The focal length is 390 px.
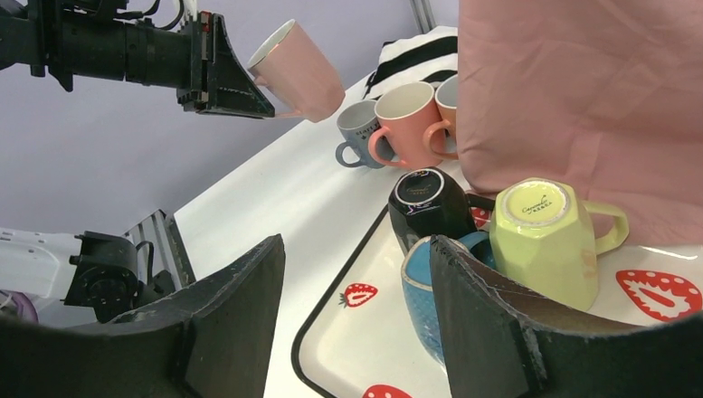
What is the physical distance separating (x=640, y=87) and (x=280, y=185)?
51.1 centimetres

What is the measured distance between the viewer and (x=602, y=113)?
0.363m

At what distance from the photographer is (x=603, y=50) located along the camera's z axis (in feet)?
0.991

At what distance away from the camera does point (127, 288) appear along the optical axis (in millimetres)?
469

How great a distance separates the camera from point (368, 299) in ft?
1.413

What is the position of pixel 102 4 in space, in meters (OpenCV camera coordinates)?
(-0.218, -0.171, 0.345)

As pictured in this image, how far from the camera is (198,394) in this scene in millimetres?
72

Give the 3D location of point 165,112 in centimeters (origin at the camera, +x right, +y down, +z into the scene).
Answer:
(-34.4, -16.0, 72.6)

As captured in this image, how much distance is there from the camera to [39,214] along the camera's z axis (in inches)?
27.28

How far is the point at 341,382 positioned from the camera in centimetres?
37.6

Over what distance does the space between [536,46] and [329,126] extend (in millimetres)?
481

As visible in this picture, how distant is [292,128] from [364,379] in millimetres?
554

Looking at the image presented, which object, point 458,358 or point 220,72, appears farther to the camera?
point 220,72

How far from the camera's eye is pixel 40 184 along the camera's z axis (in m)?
0.675

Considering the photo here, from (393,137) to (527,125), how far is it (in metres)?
0.182

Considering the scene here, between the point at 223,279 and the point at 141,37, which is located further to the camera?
the point at 141,37

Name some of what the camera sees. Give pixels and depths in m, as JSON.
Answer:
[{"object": "strawberry-printed white tray", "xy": [330, 342], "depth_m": 0.412}]

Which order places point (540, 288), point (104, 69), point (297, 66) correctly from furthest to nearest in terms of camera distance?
point (297, 66) → point (104, 69) → point (540, 288)
